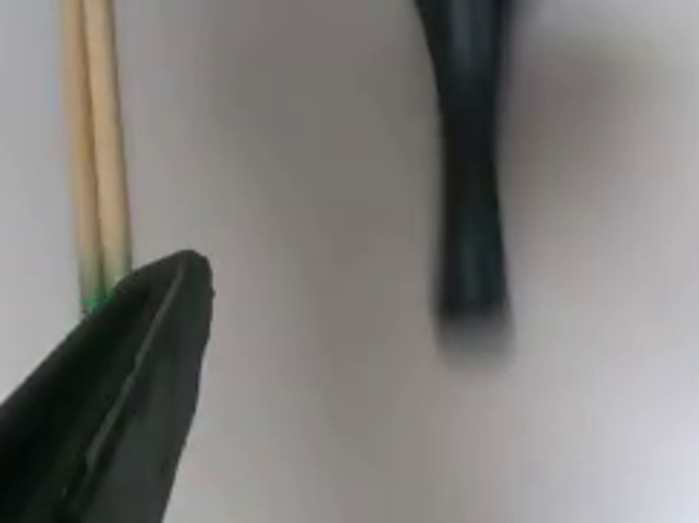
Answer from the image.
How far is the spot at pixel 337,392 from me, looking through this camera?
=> about 274 millimetres
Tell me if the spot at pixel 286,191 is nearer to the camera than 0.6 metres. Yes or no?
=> yes
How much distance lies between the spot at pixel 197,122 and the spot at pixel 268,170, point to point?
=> about 25 millimetres
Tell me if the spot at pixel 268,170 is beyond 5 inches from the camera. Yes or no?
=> yes
